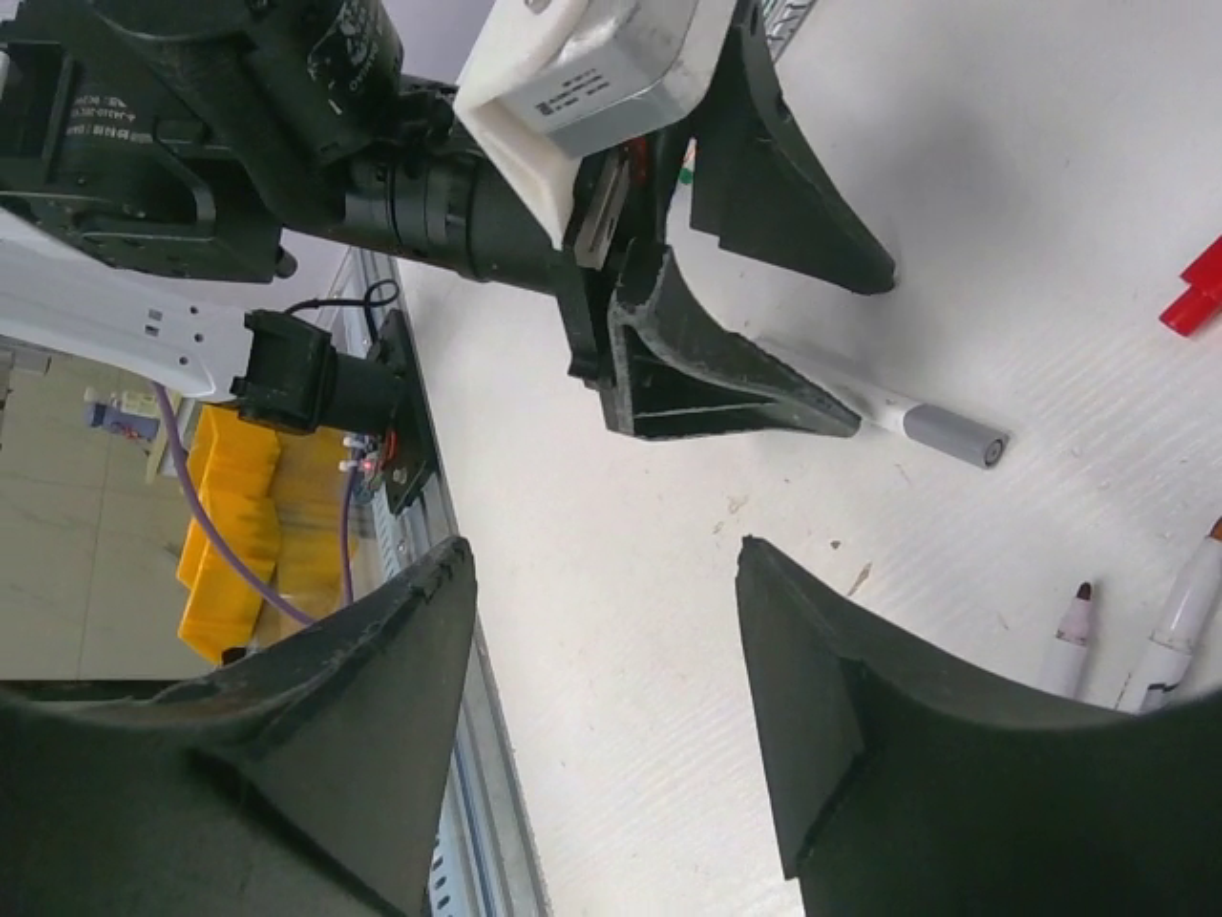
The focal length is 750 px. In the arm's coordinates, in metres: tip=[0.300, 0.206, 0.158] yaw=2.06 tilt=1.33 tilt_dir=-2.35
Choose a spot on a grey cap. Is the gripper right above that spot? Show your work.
Grey cap: at (930, 425)
Spot straight below the gripper: (955, 606)
Error right in the picture: about 0.001 m
Error up in the picture: about 0.061 m
Picture right, in the arm's axes = (cos(yaw), sin(yaw)) = (cos(2.06), sin(2.06)) = (-0.470, 0.883)
Picture up, in the arm's axes = (-sin(yaw), cos(yaw)) = (-0.883, -0.470)
Move = error right * picture right + error up * picture up = 0.001 * (-0.470, 0.883) + 0.061 * (-0.883, -0.470) = (-0.054, -0.028) m
Target = tip + move = (0.300, 0.206) + (-0.054, -0.028) = (0.246, 0.178) m
Distance to move = sqrt((-0.054)^2 + (-0.028)^2) = 0.061 m
Lined up (within 0.02 m)? 0.061 >= 0.02, so no
